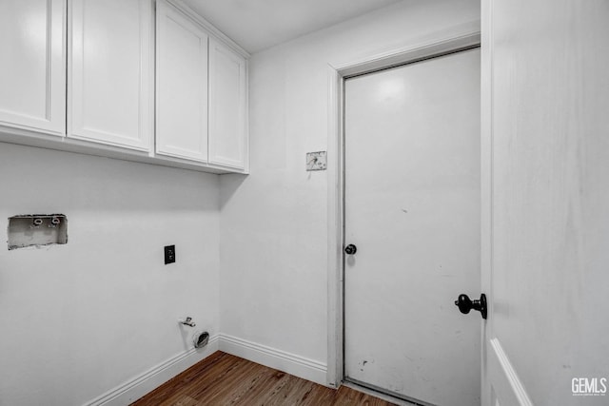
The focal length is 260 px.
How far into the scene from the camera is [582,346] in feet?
0.93

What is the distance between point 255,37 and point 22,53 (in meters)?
1.30

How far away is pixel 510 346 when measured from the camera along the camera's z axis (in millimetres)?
539

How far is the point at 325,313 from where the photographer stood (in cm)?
177

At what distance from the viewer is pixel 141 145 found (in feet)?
4.47

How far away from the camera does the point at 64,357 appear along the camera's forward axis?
1.31 meters

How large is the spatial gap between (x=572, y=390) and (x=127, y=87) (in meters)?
1.74

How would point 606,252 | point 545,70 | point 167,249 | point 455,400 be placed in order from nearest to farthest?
1. point 606,252
2. point 545,70
3. point 455,400
4. point 167,249

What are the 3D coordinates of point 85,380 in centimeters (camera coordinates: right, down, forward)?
(-116, 94, 138)

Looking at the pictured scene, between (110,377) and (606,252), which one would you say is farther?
(110,377)

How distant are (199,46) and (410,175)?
156 centimetres

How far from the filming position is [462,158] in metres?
1.44

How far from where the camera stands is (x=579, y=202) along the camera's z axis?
0.95 ft

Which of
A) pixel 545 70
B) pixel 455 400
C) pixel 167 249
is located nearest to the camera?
pixel 545 70

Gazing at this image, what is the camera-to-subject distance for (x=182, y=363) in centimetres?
186

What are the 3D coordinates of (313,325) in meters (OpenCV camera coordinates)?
(0.06, 0.84, 1.80)

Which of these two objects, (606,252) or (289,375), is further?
(289,375)

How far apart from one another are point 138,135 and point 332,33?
4.47 ft

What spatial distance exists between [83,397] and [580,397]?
1989 millimetres

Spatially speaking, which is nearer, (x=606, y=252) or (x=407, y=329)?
(x=606, y=252)

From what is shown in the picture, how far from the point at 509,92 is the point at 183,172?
1.91 metres

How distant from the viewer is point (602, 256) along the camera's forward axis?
256 mm

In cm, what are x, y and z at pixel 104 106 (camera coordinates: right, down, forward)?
(-92, -44, 121)
